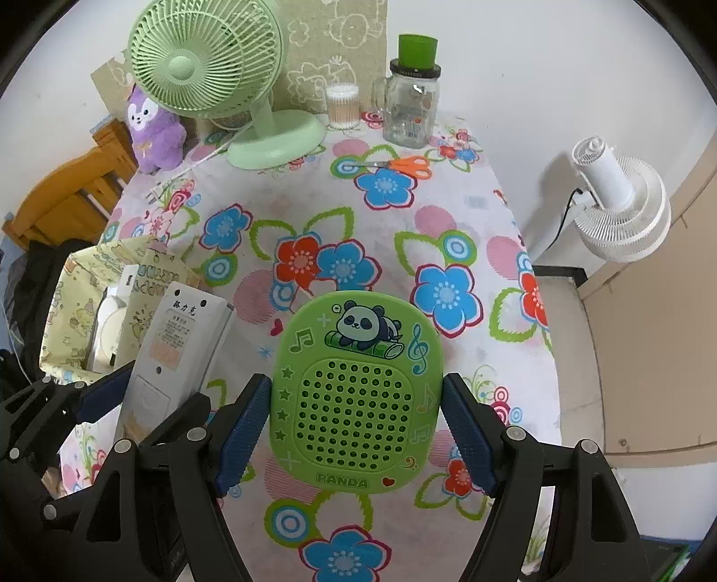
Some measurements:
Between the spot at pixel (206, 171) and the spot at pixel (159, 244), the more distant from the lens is the spot at pixel (206, 171).
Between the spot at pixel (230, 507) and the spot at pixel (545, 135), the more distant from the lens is the spot at pixel (545, 135).
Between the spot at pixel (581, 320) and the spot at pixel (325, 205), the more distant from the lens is the spot at pixel (581, 320).
